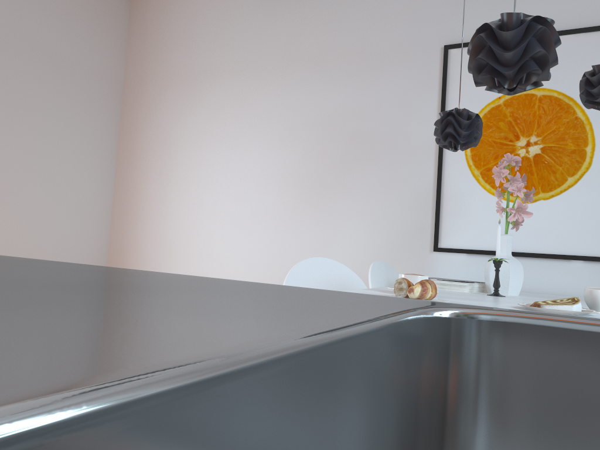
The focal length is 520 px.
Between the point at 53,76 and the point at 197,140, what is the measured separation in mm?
965

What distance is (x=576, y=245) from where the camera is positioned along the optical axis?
2294mm

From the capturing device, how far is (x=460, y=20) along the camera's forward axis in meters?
2.64

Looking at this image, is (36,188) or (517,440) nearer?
(517,440)

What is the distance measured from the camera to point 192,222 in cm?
334

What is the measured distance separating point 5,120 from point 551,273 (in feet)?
9.80

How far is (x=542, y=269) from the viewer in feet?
7.74

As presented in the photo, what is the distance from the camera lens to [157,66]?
360cm

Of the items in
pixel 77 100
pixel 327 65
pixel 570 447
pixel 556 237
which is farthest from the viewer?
pixel 77 100

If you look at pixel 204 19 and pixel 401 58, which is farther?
pixel 204 19

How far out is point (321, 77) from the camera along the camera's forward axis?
2.99 metres

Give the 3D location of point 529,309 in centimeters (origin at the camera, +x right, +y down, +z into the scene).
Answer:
(67, 25, 141)

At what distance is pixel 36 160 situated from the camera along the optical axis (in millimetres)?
3160

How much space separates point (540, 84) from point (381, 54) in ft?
3.67

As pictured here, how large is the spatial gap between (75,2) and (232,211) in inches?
67.6

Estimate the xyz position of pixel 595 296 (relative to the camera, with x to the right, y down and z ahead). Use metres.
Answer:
(0.85, 0.21, 1.41)

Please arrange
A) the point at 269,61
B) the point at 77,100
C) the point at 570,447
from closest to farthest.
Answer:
the point at 570,447 → the point at 269,61 → the point at 77,100

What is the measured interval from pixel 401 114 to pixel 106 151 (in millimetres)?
2071

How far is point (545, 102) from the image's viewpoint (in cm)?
240

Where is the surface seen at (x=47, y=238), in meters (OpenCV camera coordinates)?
(-1.48, 0.12, 3.25)

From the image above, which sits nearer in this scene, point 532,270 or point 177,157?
point 532,270

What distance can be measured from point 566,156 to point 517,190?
503mm

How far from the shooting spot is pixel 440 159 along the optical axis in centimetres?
260
